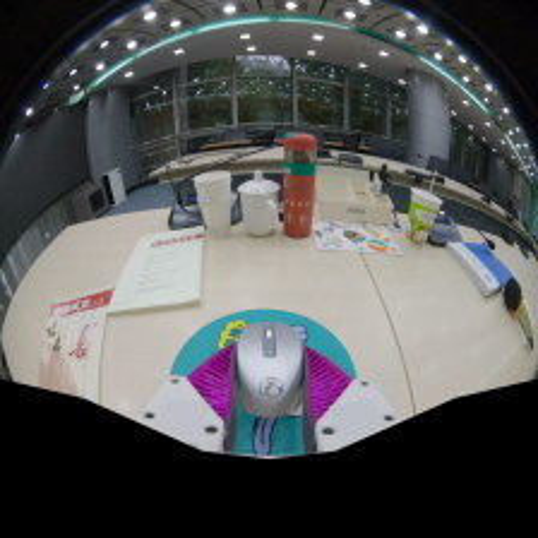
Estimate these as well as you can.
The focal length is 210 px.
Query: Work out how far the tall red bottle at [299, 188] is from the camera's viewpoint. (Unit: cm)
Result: Its depth is about 39.1cm.
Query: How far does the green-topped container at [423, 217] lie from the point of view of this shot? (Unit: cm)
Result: That's 37.9cm.
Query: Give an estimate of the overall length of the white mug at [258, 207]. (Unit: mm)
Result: About 141mm.
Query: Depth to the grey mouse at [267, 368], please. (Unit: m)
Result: Somewhere near 0.130m.
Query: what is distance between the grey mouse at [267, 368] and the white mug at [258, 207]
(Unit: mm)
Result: ~341mm
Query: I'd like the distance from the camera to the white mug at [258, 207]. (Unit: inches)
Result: 16.2in from the camera.
